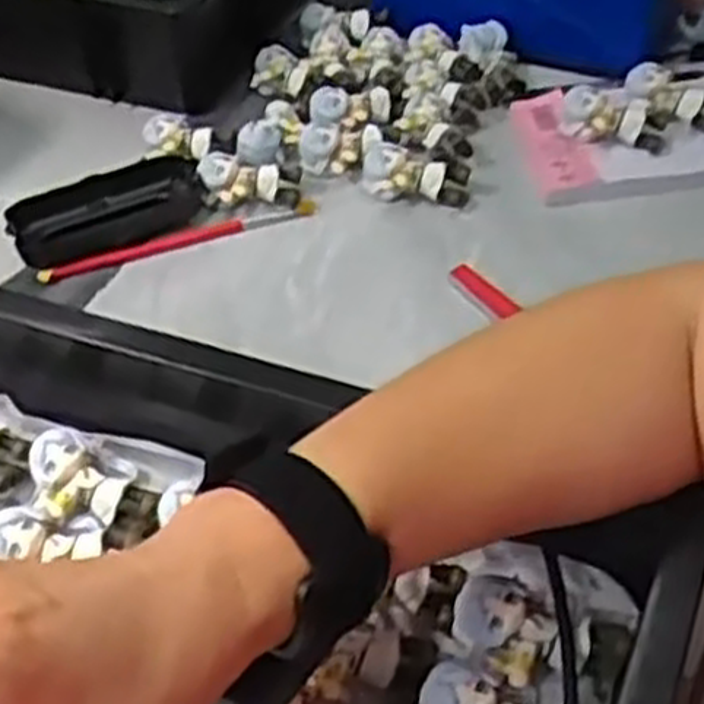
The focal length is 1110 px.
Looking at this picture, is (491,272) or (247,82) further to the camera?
(247,82)

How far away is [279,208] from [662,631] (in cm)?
36.0

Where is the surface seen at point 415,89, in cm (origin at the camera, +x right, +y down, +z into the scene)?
(3.8, -15.5, 65.9)

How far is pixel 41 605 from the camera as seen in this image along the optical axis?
0.275 meters

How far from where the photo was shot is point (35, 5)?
666 millimetres

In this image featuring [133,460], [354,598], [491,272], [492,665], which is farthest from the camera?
[491,272]

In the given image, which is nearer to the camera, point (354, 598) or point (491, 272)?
point (354, 598)

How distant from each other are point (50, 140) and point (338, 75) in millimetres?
190

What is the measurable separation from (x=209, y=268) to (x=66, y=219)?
0.092m

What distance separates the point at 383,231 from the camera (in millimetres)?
627

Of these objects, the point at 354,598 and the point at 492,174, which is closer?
the point at 354,598

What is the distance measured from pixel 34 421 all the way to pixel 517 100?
0.333 meters

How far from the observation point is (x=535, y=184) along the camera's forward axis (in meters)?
0.623

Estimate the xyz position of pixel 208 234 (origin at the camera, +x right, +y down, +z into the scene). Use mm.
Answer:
(-82, -67, 634)

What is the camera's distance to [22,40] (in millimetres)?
703

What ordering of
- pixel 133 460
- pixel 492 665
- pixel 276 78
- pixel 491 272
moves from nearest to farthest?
1. pixel 492 665
2. pixel 133 460
3. pixel 491 272
4. pixel 276 78

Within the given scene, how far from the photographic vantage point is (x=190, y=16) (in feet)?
2.165

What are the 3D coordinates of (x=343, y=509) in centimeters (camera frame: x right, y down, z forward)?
(-0.2, 4.7, 33.6)

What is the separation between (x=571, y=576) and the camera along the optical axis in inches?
16.95

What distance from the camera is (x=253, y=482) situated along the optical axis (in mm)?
340

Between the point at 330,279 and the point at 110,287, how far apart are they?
0.412 feet

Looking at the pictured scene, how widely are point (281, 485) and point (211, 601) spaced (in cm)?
4.6

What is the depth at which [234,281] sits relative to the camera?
24.11 inches
